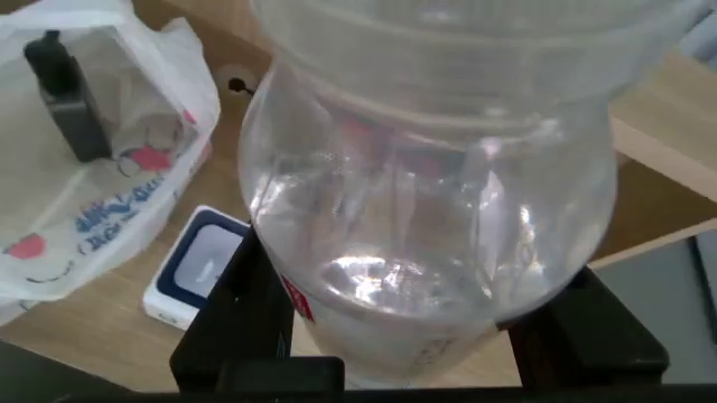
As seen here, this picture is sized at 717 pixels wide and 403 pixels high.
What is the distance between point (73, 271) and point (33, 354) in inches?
4.64

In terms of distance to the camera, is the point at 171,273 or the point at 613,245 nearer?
the point at 171,273

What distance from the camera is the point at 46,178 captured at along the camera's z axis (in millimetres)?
398

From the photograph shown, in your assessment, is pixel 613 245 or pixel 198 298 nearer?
pixel 198 298

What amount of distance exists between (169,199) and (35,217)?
16.0 centimetres

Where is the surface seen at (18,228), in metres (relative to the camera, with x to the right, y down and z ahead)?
(-0.343, 0.028, 0.369)

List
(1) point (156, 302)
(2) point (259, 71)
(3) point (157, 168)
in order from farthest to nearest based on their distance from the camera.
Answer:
(2) point (259, 71) > (3) point (157, 168) > (1) point (156, 302)

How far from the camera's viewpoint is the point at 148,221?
33.6 cm

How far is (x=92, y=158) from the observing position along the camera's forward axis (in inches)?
16.60

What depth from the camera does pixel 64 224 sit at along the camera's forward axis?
384 millimetres

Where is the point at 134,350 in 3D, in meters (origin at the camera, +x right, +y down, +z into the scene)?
(-0.220, 0.149, 0.361)

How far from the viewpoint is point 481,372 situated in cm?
45.8

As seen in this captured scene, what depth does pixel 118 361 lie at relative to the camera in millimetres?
354

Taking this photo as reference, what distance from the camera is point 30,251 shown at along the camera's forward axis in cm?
35.9

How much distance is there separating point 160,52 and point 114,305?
261 millimetres

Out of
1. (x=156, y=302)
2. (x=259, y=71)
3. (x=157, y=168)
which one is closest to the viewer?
(x=156, y=302)

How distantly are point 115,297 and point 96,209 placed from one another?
100 mm

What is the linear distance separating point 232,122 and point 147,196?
15.1 centimetres

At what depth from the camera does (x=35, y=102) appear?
1.273 ft

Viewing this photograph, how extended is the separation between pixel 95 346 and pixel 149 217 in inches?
5.62

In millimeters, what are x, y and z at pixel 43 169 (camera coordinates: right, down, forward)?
(-345, -35, 399)

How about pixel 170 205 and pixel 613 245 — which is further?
pixel 613 245

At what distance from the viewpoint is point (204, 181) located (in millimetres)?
458
